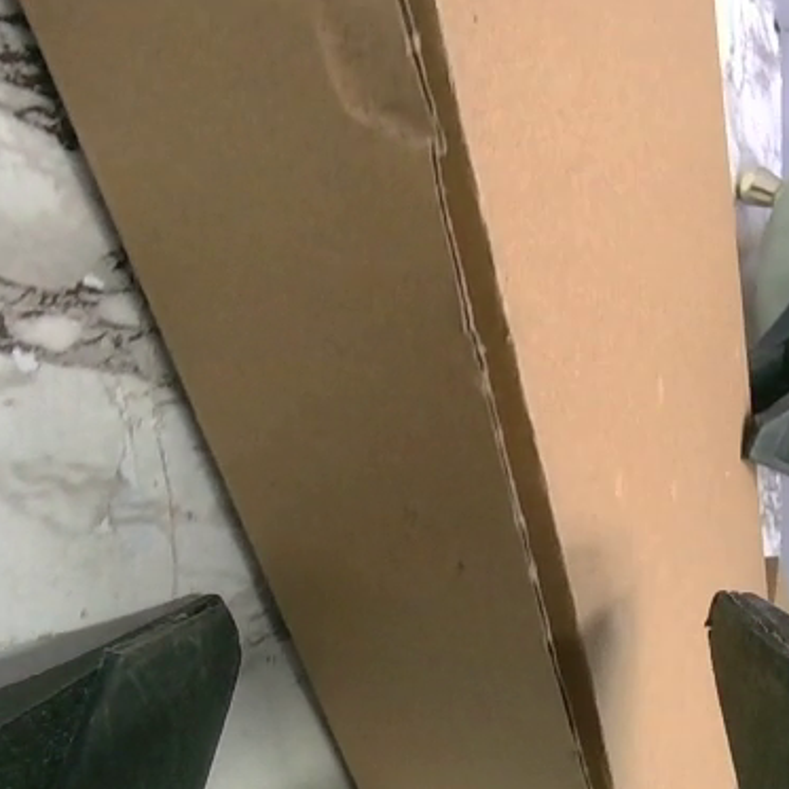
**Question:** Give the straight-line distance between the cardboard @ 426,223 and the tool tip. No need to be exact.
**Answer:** ~0.07 m.

